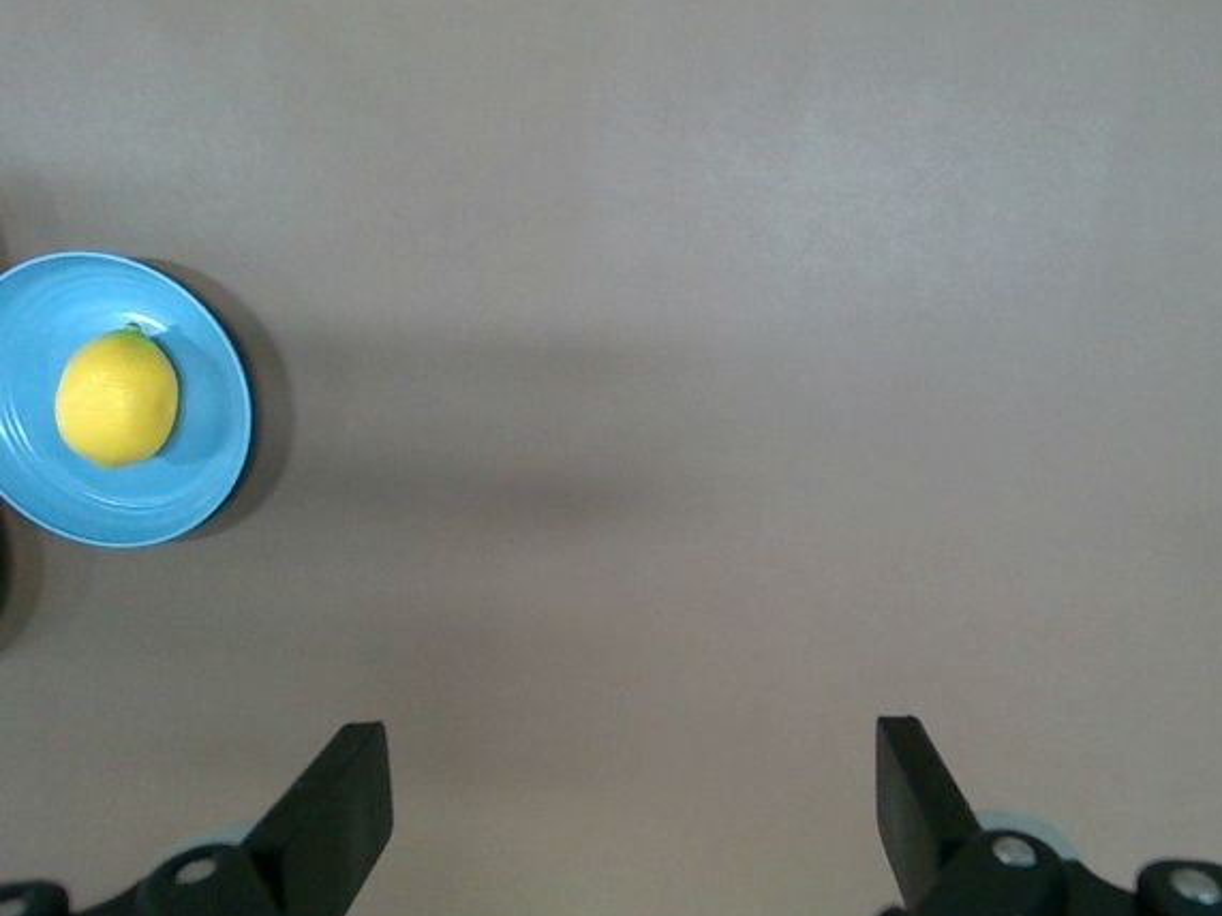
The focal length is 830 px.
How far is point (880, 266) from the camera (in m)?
0.536
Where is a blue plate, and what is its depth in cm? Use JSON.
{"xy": [206, 450], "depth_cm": 56.8}
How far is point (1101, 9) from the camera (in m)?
0.501
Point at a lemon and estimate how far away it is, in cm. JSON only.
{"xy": [116, 401], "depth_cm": 51.5}
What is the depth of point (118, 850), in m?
0.643
